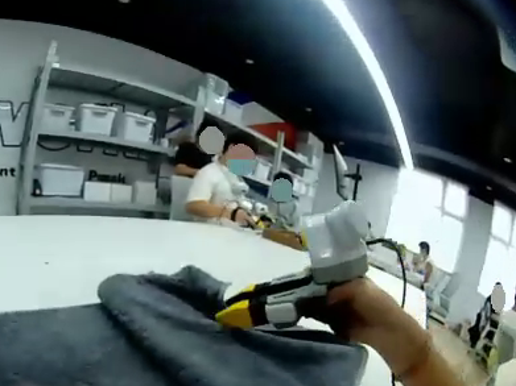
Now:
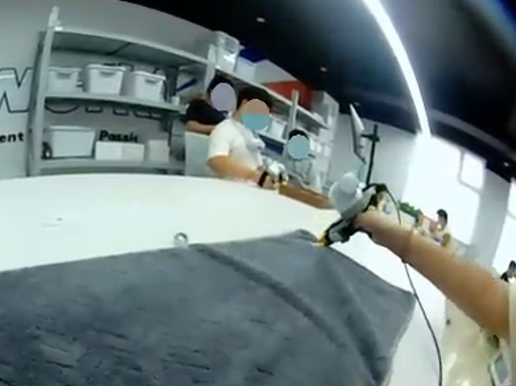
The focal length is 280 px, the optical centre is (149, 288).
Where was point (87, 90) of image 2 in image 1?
[79, 129]
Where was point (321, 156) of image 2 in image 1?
[305, 196]
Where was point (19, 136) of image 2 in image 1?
[10, 171]
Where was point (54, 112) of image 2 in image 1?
[46, 149]
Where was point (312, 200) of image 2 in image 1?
[293, 243]
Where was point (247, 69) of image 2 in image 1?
[235, 111]
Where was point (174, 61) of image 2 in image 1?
[165, 103]
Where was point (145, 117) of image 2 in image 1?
[134, 159]
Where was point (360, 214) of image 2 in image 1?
moved
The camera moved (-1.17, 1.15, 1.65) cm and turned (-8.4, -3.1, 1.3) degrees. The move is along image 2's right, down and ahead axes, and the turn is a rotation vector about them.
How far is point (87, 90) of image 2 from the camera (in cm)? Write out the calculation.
In image 1: (79, 129)
Lens distortion: too large to triangulate
Estimated depth ≈ 174.6 cm
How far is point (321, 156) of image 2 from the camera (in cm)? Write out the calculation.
In image 1: (305, 196)
Lens distortion: too large to triangulate
Estimated depth ≈ 371.0 cm
